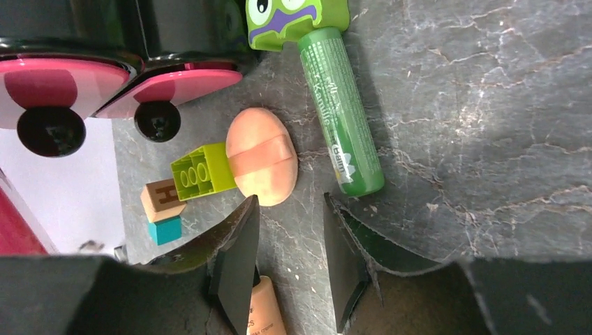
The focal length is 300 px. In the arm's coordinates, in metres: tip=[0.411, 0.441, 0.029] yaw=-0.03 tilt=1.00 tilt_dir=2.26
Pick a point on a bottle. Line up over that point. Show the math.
Bottle: pixel (323, 55)
Where the gripper would land: (313, 195)
Offset right in the picture: about 0.022 m
Offset up in the picture: about 0.067 m
Picture right, in the arm's axes = (cos(yaw), sin(yaw)) = (cos(-0.03), sin(-0.03)) = (1.000, -0.030)
Picture up, in the arm's axes = (-sin(yaw), cos(yaw)) = (0.030, 1.000)
Move = offset right * picture right + offset up * picture up = 0.022 * (1.000, -0.030) + 0.067 * (0.030, 1.000) = (0.024, 0.066) m
Target = tip + move = (0.411, 0.441) + (0.024, 0.066) = (0.435, 0.507) m
Length of the move = sqrt(0.024^2 + 0.066^2) = 0.070 m
Already lined up (within 0.02 m)? 0.070 >= 0.02, so no
